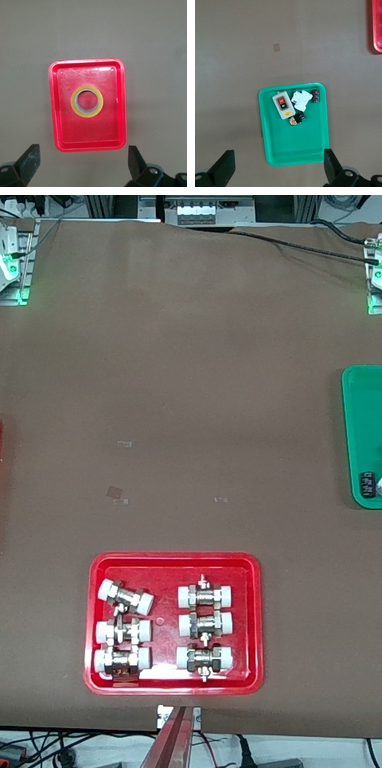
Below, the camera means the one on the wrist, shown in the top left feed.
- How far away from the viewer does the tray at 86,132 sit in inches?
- 22.6 inches
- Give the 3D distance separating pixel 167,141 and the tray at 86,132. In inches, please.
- 12.3 inches
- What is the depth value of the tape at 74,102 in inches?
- 20.5 inches
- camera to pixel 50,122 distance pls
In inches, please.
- 22.6 inches
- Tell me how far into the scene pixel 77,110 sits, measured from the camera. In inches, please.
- 20.6 inches
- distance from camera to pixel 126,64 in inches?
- 21.6 inches
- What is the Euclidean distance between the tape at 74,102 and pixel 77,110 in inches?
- 1.2 inches
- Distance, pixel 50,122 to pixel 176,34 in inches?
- 22.3 inches
